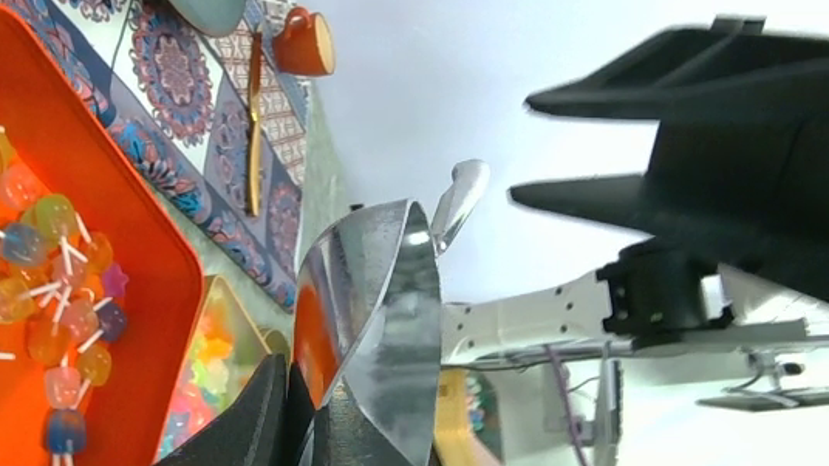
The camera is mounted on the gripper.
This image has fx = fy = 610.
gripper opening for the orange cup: 6 centimeters
